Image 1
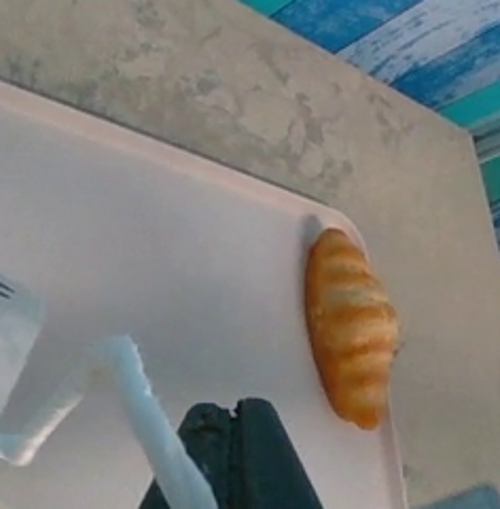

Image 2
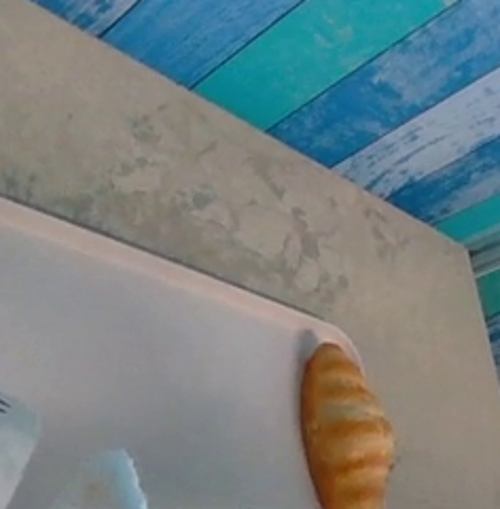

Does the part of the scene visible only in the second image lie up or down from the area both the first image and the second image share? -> Up.
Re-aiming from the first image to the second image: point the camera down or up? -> Up.
